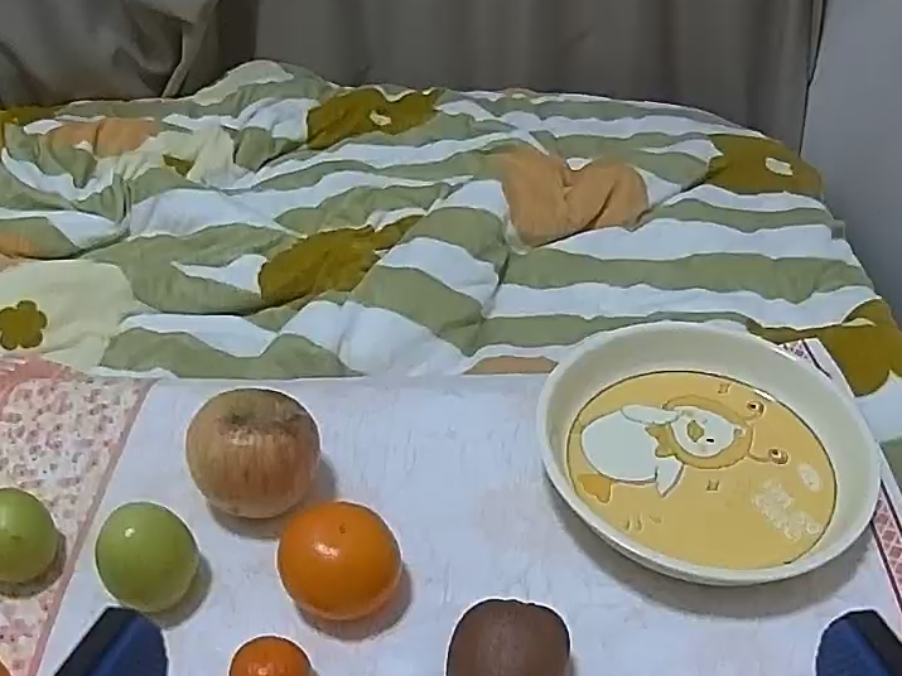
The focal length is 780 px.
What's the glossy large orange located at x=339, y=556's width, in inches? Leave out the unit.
2.3
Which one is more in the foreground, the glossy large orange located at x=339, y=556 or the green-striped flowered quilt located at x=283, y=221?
glossy large orange
